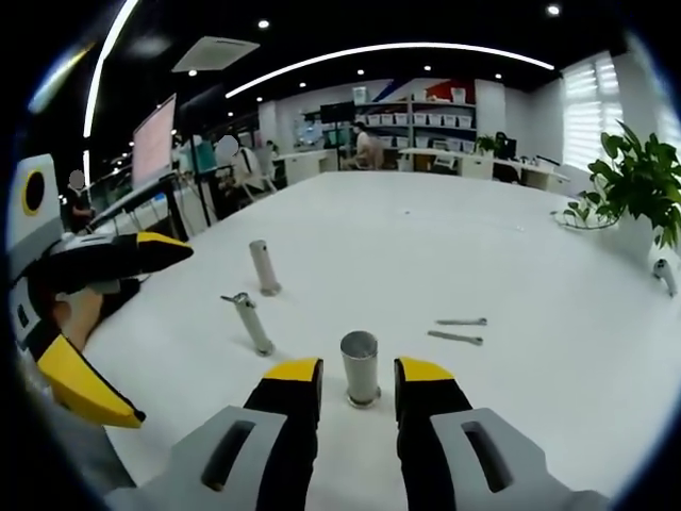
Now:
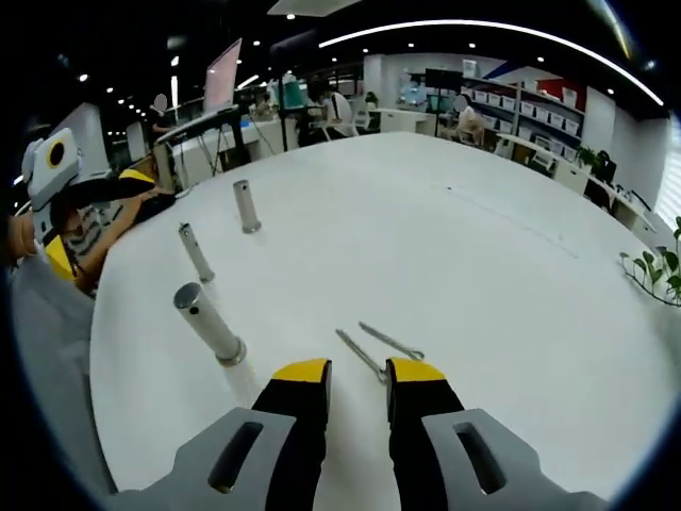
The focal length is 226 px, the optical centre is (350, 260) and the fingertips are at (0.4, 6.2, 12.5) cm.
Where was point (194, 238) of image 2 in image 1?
[251, 308]
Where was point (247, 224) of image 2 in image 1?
[267, 286]
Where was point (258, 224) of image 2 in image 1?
[277, 285]
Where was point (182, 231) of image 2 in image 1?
[240, 301]
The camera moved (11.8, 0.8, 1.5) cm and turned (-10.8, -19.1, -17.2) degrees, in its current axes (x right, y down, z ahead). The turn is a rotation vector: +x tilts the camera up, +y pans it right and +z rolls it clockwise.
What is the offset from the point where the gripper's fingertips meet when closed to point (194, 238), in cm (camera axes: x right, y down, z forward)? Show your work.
Same point in image 1: (251, 308)
Lens distortion: too large to triangulate
Depth: about 16.7 cm
Right of the camera: about -14.1 cm
Down from the camera: about -1.9 cm
From the fingertips = (right, down, depth) - fingertips = (-14.1, -1.9, 16.7) - (0.4, 6.2, 12.5) = (-14.5, -8.1, 4.2) cm
If I closed now, would that point be between the fingertips? no
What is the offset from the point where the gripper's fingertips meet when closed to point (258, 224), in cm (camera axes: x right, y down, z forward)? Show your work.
Same point in image 1: (277, 285)
Lens distortion: small
Without the rotation = (277, 285) rotated by (10.8, 19.1, 17.2) degrees = (356, 232)
Shift in x = 356 - 258 = 98 px
Pixels from centre = 356 - 350 = 6 px
Depth = (focal length * move right - pixels from centre * move ahead) / shift = (226 * 11.8 - 6 * 1.5) / 98 = (2666.8 - 9) / 98 = 2657.8 / 98 = 27.1 cm
Right of the camera: about -12.0 cm
Down from the camera: about -4.7 cm
From the fingertips = (right, down, depth) - fingertips = (-12.0, -4.7, 27.1) - (0.4, 6.2, 12.5) = (-12.4, -10.9, 14.6) cm
If I closed now, would that point be between the fingertips? no
